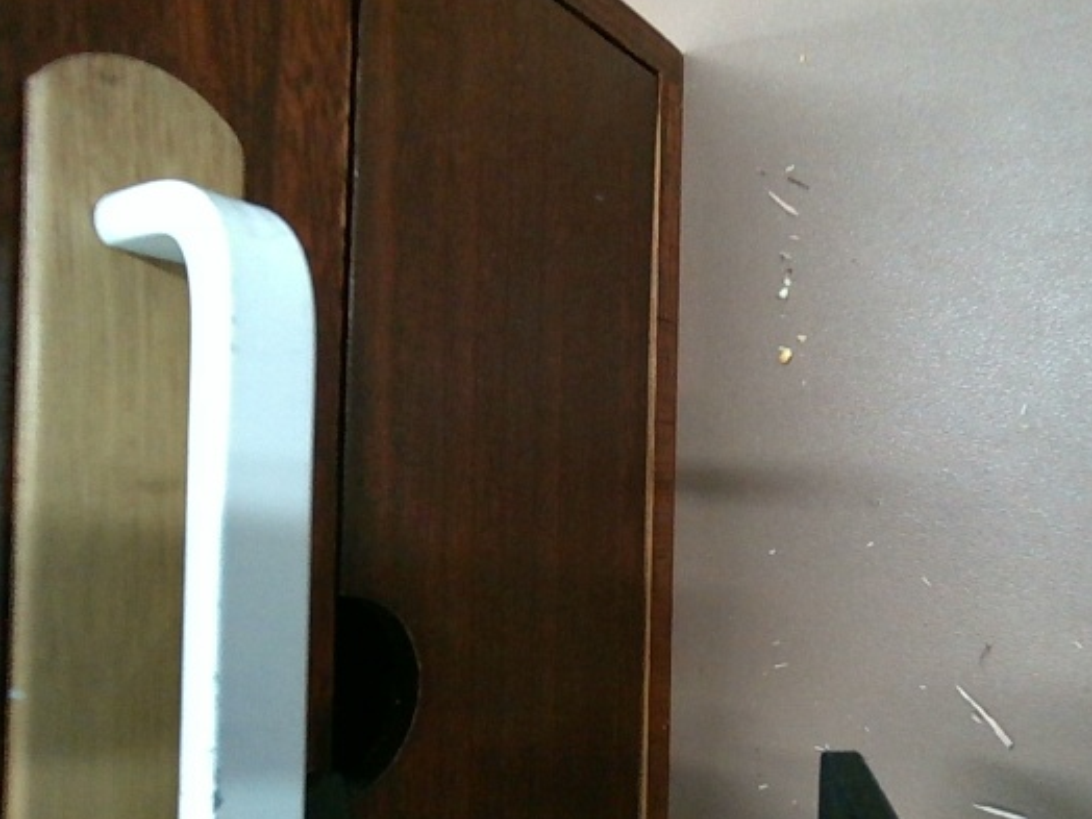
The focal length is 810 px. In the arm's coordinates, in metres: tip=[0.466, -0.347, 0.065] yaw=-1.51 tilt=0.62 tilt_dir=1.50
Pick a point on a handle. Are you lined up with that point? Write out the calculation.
Handle: pixel (251, 296)
Where the gripper would land, going straight down: (756, 691)
Gap right in the image ≈ 0.010 m, ignoring height (the point only appears left of the landing spot because of the viewpoint)
Gap up in the image ≈ 0.085 m
Image right, in the arm's axes = (cos(yaw), sin(yaw)) = (cos(-1.51), sin(-1.51)) = (0.061, -0.998)
Image up, in the arm's axes = (-sin(yaw), cos(yaw)) = (0.998, 0.061)
Move = gap right × image right + gap up × image up = 0.010 × (0.061, -0.998) + 0.085 × (0.998, 0.061) = (0.085, -0.005) m
New position = tip + move = (0.466, -0.347) + (0.085, -0.005) = (0.551, -0.352) m
Length of the move = √(0.085² + (-0.005)²) = 0.085 m
Lined up (within 0.02 m)? 0.085 ≥ 0.02, so no
